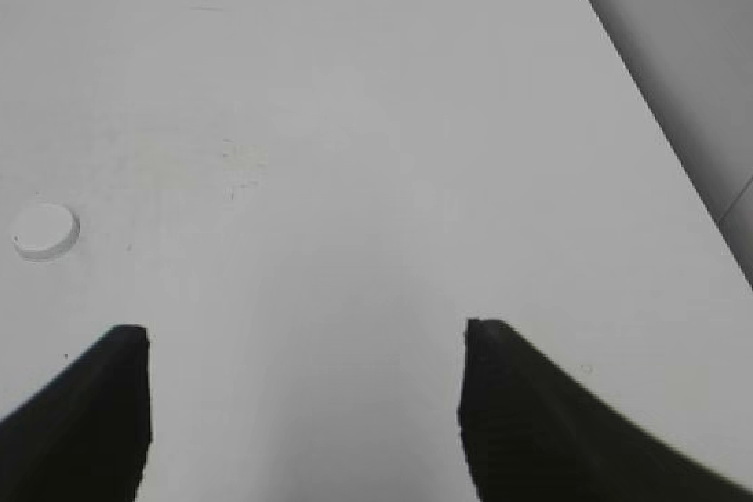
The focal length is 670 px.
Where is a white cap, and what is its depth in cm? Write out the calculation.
Position in the image: (46, 228)
Opposite edges: (11, 233), (77, 233)
Size in the image = 77 − 11 = 66 px
True size ≈ 4.1 cm
Distance from the camera = focal length × true size ÷ size in the image = 670 × 4.1 ÷ 66 = 41.6 cm
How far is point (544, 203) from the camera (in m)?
0.45
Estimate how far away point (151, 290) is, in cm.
41.0
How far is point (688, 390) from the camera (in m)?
0.37
